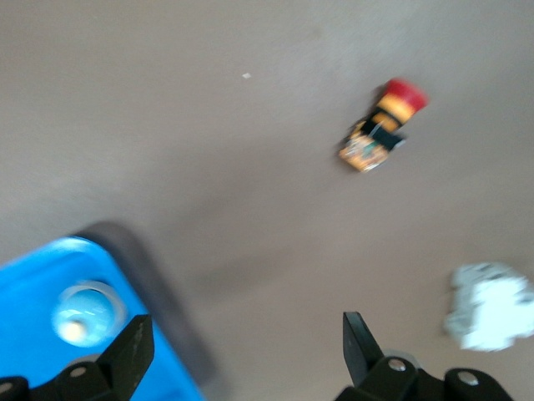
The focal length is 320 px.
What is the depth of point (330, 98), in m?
0.291
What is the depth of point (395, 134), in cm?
27.2
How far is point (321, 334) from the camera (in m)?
0.355
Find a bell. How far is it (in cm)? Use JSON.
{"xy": [84, 313], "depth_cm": 30.7}
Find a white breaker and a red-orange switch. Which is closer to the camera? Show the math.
White breaker: pixel (491, 316), depth ≈ 30.9 cm
Red-orange switch: pixel (382, 125), depth ≈ 27.0 cm
Compare the depths: 27.0 < 30.9
Answer: red-orange switch
